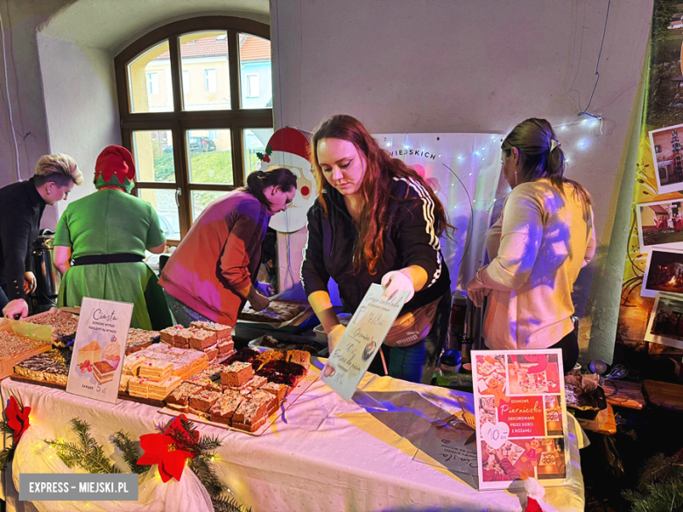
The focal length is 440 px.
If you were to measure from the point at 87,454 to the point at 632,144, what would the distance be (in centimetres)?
271

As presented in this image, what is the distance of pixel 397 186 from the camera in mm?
2061

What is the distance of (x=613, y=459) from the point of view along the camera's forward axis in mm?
2062

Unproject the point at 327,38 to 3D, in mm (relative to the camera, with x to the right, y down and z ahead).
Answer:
(-86, -1295, 2594)

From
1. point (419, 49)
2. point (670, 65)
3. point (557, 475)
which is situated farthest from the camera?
point (419, 49)

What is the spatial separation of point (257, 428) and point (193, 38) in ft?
11.8

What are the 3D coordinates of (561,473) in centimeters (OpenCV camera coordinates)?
(61, 61, 122)

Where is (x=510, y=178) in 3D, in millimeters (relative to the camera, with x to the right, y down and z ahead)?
(841, -382, 2166)

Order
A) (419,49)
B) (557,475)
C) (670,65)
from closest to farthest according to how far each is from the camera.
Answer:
(557,475), (670,65), (419,49)

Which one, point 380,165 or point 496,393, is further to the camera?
point 380,165

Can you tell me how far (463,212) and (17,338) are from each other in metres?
2.33

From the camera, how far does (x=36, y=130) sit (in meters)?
3.78

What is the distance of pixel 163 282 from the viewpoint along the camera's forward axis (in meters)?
2.87

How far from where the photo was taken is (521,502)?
3.78ft

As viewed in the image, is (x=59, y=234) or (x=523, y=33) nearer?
(x=523, y=33)

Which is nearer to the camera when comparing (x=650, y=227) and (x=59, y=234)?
(x=650, y=227)

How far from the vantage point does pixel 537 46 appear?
218 cm

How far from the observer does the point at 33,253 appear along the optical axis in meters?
3.43

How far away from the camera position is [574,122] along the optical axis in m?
2.15

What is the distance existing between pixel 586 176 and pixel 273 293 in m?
2.07

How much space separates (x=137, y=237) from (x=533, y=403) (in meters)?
2.49

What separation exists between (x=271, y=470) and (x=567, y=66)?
2217 millimetres

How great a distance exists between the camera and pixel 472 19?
2.26 meters
